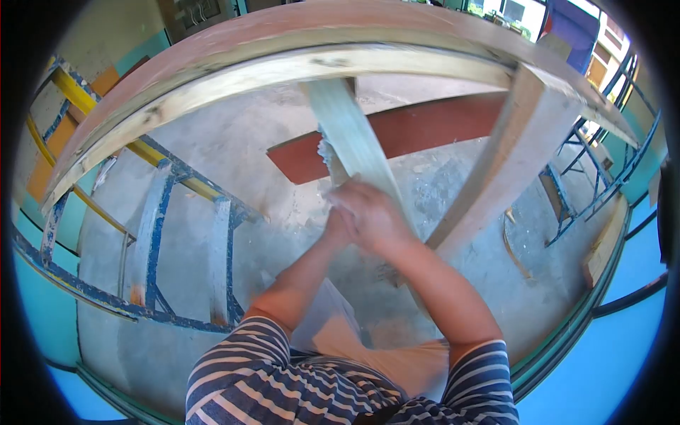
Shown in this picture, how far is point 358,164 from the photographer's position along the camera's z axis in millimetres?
437

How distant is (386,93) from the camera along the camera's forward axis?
1.469m

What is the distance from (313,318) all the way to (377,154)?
1.494 ft

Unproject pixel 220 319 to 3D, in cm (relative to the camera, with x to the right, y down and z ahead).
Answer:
(-40.2, 34.0, 55.9)

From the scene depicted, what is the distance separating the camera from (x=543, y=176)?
869 millimetres

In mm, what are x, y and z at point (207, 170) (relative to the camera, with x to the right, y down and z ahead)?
(-881, -283, 1173)

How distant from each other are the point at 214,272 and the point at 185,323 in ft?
0.834

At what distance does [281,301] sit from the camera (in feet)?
1.245

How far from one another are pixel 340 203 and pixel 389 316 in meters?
0.675

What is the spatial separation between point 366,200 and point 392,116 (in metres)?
0.362

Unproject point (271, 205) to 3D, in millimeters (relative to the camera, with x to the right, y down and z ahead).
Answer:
(-366, -45, 1049)

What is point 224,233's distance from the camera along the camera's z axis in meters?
0.691

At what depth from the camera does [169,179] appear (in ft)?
1.545

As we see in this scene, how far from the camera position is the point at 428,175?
1116mm

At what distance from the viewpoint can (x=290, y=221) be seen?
3.340 ft

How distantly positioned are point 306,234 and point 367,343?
1.825ft

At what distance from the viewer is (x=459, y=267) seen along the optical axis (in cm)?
90.6
